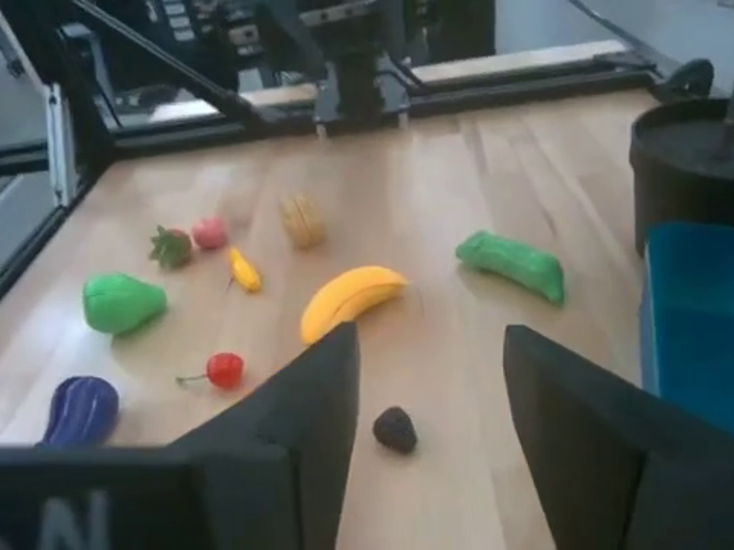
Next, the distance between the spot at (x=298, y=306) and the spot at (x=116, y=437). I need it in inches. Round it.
Approx. 6 in.
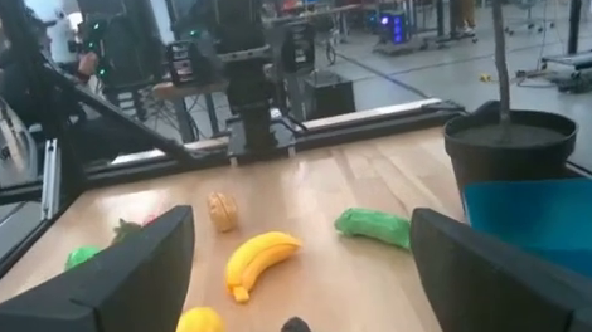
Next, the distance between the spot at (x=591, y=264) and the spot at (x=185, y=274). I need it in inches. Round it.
Approx. 16 in.
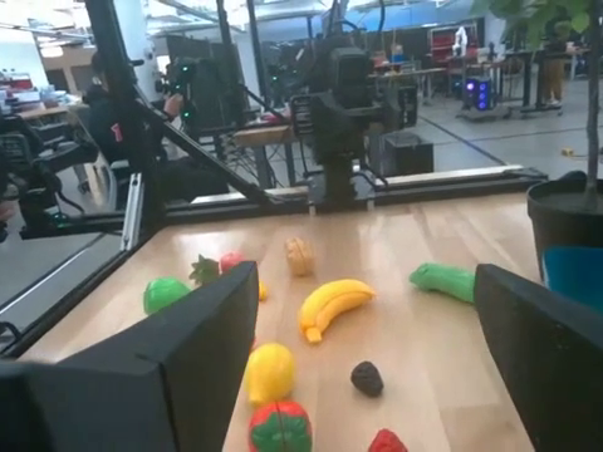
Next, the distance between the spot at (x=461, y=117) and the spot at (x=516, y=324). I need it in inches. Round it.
Approx. 210 in.
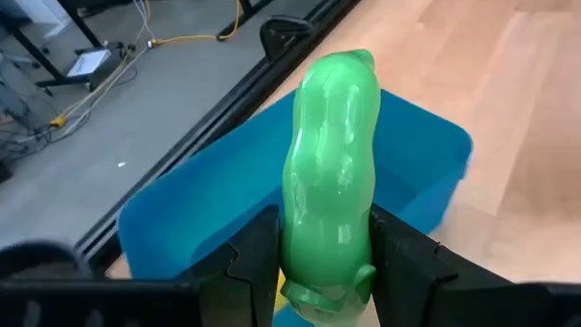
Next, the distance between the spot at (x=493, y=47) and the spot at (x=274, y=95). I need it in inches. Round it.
Approx. 9 in.
